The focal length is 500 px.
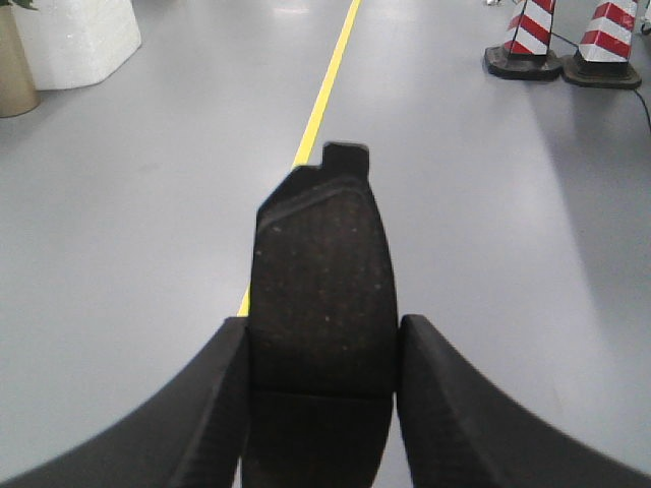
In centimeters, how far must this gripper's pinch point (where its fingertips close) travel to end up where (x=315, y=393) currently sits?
1.5

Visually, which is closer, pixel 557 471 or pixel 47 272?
pixel 557 471

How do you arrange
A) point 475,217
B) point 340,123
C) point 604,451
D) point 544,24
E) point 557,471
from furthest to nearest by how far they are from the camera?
point 544,24
point 340,123
point 475,217
point 604,451
point 557,471

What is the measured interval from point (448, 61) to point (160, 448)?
2.991 metres

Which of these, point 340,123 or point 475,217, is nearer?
point 475,217

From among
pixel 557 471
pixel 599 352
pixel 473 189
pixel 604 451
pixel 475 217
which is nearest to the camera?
pixel 557 471

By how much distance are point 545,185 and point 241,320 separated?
1.990 metres

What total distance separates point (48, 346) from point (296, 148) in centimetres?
117.6

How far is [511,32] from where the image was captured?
8.742ft

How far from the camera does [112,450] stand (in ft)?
0.214

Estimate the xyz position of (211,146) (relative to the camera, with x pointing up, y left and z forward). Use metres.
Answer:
(0.346, 0.485, 2.130)

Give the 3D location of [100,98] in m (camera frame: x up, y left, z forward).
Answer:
(0.649, 1.120, 2.508)

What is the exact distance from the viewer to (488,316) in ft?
4.692

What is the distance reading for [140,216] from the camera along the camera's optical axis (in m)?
1.782

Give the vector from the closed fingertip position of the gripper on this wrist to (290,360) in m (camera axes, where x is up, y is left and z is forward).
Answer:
(-0.003, 0.009, 0.004)

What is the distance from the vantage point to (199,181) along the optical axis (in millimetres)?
1938

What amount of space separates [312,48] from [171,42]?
877mm

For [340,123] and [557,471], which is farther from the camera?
[340,123]

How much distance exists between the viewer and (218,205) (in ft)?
5.973

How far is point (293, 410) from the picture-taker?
0.425 ft

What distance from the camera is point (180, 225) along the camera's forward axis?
68.48 inches

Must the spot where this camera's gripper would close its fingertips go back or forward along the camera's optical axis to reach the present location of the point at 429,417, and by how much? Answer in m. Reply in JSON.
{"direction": "back", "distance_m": 0.030}

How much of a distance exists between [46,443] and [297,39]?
258.5cm

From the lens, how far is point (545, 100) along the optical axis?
96.04 inches

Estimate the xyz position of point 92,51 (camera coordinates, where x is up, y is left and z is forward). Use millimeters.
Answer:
(884, 1162, 2513)

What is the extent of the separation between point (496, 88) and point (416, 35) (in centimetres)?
82.6

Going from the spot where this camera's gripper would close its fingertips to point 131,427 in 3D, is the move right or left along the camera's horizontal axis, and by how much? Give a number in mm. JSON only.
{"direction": "left", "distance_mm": 28}
